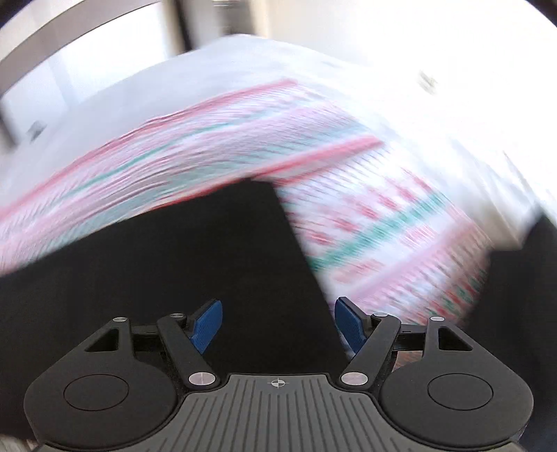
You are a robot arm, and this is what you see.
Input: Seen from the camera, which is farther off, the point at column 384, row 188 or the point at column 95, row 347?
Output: the point at column 384, row 188
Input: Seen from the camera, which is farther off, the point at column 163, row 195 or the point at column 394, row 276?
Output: the point at column 163, row 195
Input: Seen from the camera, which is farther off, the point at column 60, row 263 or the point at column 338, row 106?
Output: the point at column 338, row 106
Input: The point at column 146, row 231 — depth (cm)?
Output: 27.0 cm
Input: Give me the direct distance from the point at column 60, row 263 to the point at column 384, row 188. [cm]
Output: 41.1 cm
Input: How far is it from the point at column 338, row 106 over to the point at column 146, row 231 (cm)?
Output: 36.7 cm
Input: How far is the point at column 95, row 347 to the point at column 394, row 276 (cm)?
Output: 20.7 cm
